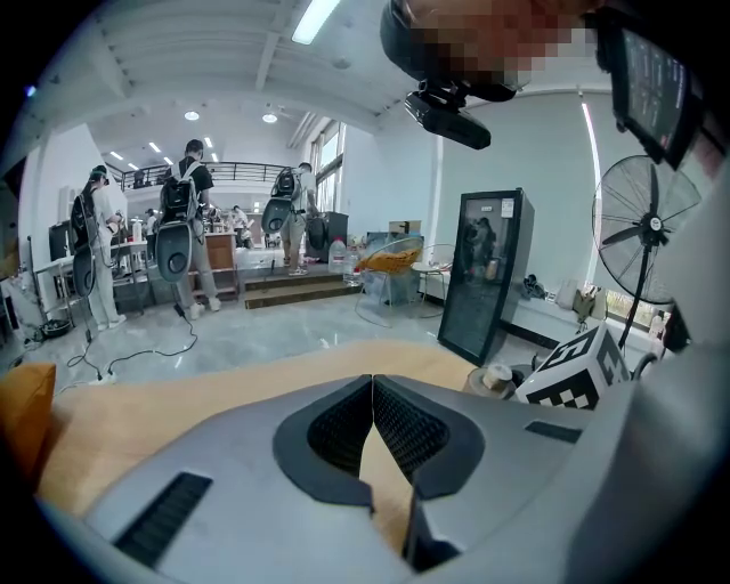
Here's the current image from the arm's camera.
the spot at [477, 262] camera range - 896 mm
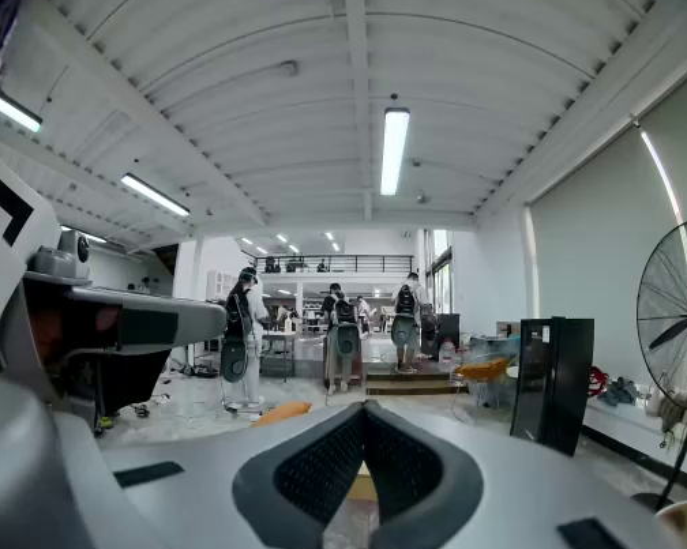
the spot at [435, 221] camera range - 3227 mm
